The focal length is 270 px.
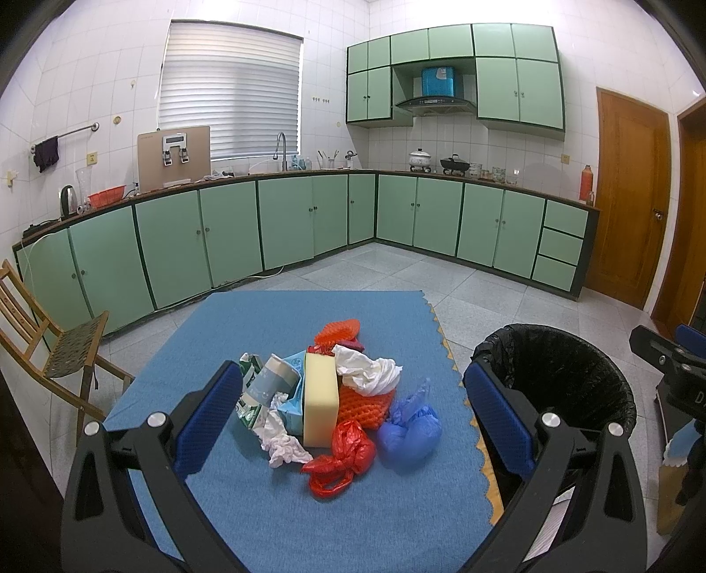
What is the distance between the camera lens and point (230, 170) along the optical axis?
1758 millimetres

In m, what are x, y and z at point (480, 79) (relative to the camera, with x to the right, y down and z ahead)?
(1.101, -1.852, 1.669)

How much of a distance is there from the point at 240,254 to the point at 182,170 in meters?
0.755

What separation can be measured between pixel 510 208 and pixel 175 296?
257.8 centimetres

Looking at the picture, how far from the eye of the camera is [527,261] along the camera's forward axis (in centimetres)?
193.0

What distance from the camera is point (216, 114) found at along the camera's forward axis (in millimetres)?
1701

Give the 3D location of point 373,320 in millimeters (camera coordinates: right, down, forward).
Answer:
(37, 65, 556)

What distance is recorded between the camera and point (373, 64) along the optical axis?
223.9cm

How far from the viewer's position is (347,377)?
0.312m

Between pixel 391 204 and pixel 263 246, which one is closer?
pixel 263 246

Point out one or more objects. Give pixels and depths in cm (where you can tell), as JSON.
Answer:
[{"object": "wooden folding chair", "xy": [49, 348]}, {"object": "paper cup", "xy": [274, 379], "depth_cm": 30.7}, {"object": "blue plastic bag", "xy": [413, 426], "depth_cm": 27.6}, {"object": "blue table mat", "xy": [265, 507], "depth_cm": 20.6}, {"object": "red plastic bag", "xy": [342, 459], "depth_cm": 24.0}, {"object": "orange foam net", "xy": [366, 406]}]

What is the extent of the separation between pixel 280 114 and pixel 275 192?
3.381 feet

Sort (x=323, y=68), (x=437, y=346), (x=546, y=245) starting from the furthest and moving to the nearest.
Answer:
(x=323, y=68)
(x=546, y=245)
(x=437, y=346)

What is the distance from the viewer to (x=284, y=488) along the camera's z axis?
23.3 centimetres

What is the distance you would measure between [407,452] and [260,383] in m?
0.192

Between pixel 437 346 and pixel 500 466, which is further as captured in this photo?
pixel 437 346

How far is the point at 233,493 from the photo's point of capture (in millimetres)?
215

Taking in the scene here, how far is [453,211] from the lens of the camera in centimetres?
225.1
